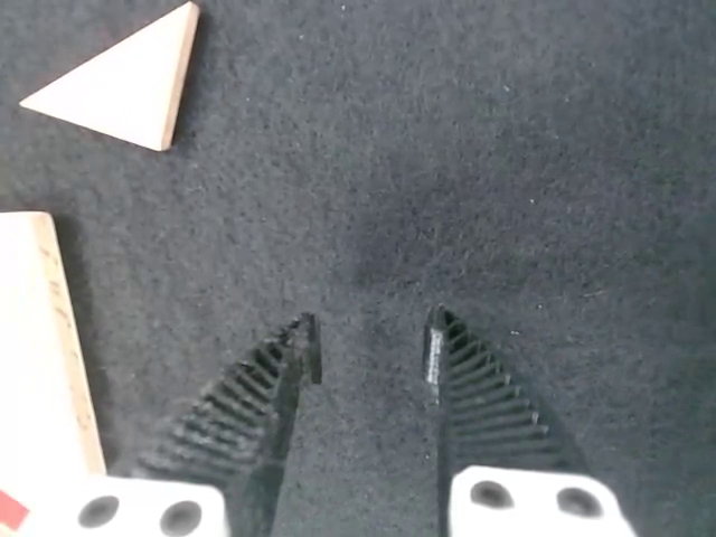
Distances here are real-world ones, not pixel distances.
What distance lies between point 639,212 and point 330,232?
7.6 cm

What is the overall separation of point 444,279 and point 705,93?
0.240ft

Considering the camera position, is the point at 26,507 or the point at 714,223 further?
the point at 26,507

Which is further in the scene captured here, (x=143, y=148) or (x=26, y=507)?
(x=26, y=507)

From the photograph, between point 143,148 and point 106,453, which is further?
point 106,453

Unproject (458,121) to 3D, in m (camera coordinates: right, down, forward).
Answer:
(0.026, -0.033, 0.122)

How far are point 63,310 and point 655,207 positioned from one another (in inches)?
6.03

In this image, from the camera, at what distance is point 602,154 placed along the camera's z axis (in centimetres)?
12.1

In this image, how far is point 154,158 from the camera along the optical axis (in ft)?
0.423

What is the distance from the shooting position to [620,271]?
0.127m

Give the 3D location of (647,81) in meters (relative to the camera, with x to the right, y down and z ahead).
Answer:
(0.068, -0.041, 0.117)

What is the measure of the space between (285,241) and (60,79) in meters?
0.064

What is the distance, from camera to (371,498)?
0.488 feet

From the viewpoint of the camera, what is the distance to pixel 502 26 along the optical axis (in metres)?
0.116

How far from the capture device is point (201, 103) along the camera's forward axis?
12.5cm

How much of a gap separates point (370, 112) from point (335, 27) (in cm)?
2.1

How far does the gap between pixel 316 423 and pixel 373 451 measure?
0.018 metres

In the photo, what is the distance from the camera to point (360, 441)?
0.144 meters

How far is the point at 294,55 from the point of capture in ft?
0.395

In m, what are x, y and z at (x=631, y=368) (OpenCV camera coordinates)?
(0.073, 0.028, 0.134)

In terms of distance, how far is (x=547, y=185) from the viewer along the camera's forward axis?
0.406ft
